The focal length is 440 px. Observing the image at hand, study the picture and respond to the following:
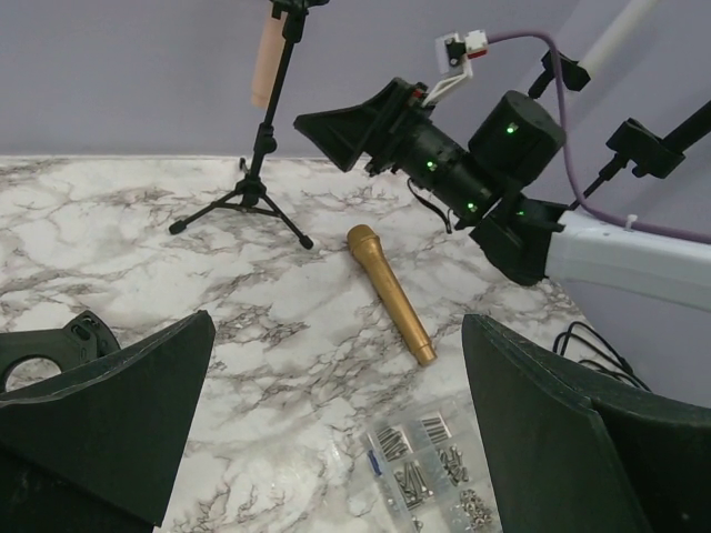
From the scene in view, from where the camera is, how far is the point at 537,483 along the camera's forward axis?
91mm

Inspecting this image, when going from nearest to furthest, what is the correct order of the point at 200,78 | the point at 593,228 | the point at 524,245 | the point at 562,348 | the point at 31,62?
the point at 593,228 → the point at 524,245 → the point at 31,62 → the point at 200,78 → the point at 562,348

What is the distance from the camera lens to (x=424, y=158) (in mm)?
431

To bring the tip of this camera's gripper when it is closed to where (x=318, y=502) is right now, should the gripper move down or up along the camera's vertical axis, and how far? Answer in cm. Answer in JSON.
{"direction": "down", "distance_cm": 22.2}

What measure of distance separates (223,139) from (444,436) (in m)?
0.556

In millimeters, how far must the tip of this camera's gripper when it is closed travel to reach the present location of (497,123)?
308

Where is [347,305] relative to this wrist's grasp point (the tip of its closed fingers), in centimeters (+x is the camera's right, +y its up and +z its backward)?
(-1.0, -3.0, -47.5)

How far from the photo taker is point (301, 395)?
516 millimetres

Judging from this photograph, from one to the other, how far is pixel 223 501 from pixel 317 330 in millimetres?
230

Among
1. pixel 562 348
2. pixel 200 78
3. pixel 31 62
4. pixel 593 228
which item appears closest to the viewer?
pixel 593 228

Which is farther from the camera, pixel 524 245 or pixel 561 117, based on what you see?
pixel 561 117

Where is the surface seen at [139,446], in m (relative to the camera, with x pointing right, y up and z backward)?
(-0.049, -0.039, -0.096)

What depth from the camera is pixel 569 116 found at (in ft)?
2.761

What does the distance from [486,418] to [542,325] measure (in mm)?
712

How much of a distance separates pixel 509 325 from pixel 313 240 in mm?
358

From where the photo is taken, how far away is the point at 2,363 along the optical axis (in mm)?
264

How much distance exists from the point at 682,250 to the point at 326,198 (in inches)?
20.76

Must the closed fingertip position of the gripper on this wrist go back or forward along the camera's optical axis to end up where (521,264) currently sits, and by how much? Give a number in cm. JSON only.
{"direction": "forward", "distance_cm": 26.6}

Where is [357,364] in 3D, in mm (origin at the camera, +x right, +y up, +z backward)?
(-2, -122, -571)

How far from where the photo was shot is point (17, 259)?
0.481 meters

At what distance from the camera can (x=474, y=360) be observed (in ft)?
0.439

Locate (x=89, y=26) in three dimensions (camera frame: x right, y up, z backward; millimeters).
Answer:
(-306, 280, -490)

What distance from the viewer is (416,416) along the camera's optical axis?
554 millimetres

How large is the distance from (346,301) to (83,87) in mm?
437

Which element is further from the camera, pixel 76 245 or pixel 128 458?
pixel 76 245

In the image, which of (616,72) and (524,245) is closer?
(524,245)

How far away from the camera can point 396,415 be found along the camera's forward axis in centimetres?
54.7
